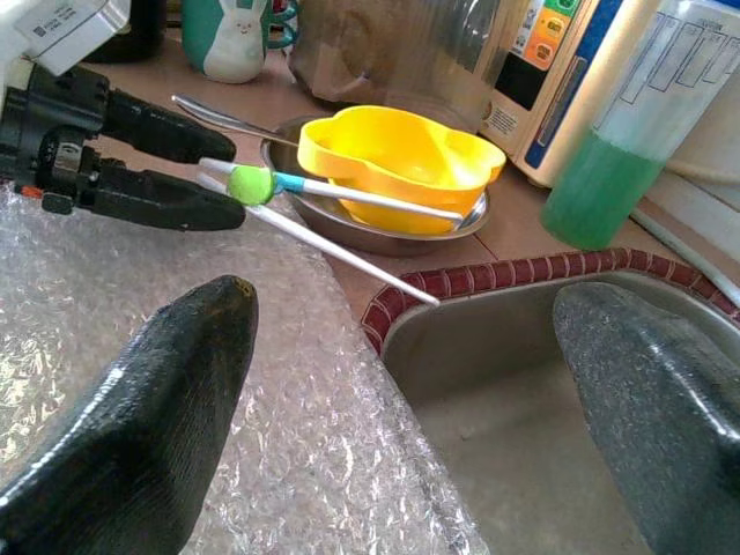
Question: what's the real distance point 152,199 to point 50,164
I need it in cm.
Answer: 4.1 centimetres or so.

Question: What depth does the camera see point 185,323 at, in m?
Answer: Depth: 0.074 metres.

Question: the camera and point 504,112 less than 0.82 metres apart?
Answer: Yep.

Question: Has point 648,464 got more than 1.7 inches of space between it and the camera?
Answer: Yep.

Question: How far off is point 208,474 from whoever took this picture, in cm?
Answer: 7.4 centimetres, roughly.

